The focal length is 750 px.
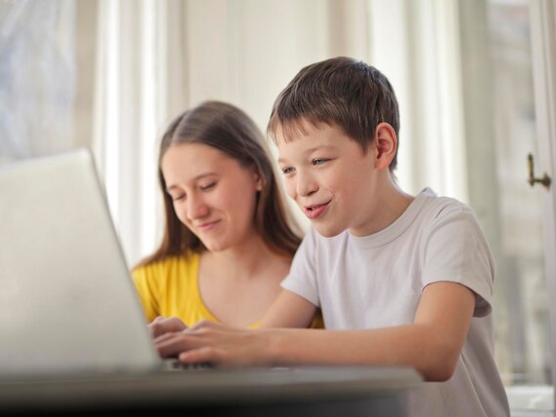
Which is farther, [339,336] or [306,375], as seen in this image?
[339,336]

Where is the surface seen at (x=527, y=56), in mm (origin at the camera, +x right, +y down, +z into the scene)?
(576, -352, 1729)

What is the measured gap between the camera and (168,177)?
152 cm

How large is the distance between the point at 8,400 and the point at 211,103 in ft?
4.23

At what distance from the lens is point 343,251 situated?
4.23ft

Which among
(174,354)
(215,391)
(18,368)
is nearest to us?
(215,391)

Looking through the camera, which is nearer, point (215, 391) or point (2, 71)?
point (215, 391)

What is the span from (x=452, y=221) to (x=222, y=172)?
566 millimetres

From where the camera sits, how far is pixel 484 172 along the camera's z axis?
1.81 metres

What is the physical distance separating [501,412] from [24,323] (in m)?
0.80

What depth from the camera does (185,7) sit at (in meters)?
2.08

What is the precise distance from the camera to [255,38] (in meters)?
2.08

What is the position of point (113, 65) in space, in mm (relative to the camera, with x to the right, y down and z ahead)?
(-432, -375, 1972)

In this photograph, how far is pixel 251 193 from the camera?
1.54 m

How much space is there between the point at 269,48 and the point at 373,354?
1.39m

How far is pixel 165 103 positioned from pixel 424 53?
0.69 meters

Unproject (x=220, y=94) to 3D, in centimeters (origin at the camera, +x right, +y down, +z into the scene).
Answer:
(-16, -31, 207)

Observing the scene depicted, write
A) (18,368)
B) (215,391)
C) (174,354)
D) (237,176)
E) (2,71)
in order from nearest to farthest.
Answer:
(215,391) < (18,368) < (174,354) < (237,176) < (2,71)

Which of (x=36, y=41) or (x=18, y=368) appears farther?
(x=36, y=41)

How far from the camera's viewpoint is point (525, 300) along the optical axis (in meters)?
1.73

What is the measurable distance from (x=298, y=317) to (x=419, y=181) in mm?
655

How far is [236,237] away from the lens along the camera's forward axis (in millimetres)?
1506

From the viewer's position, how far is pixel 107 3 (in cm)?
198
